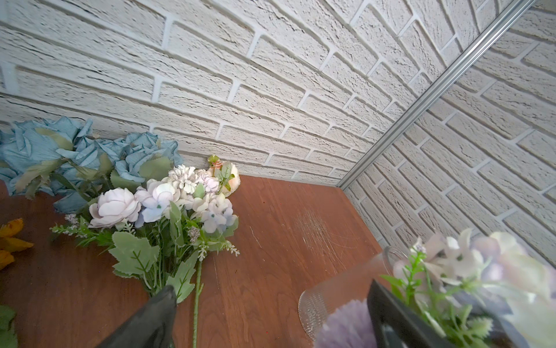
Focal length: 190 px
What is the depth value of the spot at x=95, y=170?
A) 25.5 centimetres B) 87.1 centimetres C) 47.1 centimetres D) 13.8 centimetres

A

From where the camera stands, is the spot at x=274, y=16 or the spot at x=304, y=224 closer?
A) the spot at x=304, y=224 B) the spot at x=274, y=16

B

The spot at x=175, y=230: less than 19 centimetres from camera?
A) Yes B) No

B

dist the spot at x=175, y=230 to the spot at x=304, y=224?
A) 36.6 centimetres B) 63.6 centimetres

A

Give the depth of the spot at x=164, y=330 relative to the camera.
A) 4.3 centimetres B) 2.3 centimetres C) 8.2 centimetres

C

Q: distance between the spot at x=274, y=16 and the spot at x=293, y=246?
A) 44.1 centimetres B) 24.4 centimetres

A

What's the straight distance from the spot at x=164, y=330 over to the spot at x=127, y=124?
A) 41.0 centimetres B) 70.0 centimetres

A

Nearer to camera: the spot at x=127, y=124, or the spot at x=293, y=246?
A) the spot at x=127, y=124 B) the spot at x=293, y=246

A

